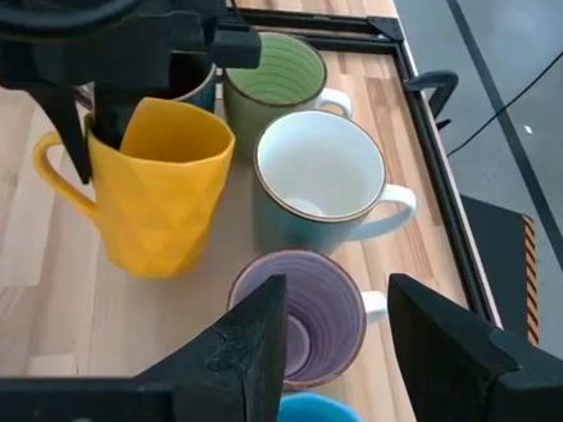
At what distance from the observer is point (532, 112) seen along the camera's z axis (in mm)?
2138

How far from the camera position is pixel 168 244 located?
275mm

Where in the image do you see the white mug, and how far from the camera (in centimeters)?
(319,171), 28.7 centimeters

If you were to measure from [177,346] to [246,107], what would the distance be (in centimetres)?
28.4

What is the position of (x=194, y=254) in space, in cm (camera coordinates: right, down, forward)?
(-6.1, 3.1, 29.6)

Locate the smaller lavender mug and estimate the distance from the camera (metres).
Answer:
[296, 304], 0.287 metres

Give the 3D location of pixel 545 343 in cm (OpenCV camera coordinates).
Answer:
(99.1, 49.5, 148.2)

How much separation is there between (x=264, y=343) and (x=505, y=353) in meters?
0.039

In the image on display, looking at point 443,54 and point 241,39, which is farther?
point 443,54

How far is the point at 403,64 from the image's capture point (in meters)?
0.740

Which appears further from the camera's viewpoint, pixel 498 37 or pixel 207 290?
pixel 498 37

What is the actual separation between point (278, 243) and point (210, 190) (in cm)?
8.6

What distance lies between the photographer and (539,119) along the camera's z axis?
2113 mm

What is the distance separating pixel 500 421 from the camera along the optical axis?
5.4 cm

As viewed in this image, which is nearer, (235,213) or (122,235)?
(122,235)

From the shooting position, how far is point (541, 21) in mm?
2624

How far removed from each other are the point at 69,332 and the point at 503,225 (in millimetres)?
1680

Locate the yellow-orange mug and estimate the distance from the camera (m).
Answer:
[159, 184], 0.237 m

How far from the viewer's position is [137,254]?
280 millimetres

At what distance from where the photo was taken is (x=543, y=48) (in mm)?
2475
